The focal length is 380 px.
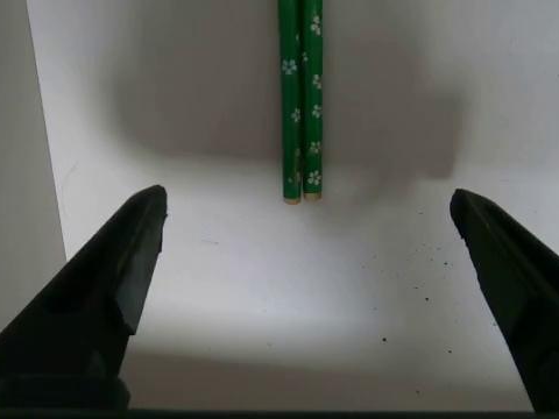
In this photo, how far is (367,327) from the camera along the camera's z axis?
0.557 ft

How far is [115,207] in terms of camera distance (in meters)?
0.155

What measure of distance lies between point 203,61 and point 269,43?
24 mm

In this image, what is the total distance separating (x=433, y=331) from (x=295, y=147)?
104 mm

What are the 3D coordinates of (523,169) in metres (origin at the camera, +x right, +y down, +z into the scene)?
(0.091, -0.015, 0.141)

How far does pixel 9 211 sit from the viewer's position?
13.0 centimetres

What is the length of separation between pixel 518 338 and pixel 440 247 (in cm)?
6.7

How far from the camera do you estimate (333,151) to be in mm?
143

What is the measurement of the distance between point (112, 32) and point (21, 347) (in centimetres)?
10.7

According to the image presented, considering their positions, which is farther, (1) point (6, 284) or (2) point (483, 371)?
(2) point (483, 371)

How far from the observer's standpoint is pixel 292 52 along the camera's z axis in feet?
0.411

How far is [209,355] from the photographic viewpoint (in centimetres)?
18.1

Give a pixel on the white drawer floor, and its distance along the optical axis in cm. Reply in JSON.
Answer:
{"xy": [380, 304], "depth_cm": 16.5}

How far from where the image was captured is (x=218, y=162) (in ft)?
0.482

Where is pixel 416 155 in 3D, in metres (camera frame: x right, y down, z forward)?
(0.051, -0.020, 0.141)

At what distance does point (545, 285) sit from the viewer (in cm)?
8.2
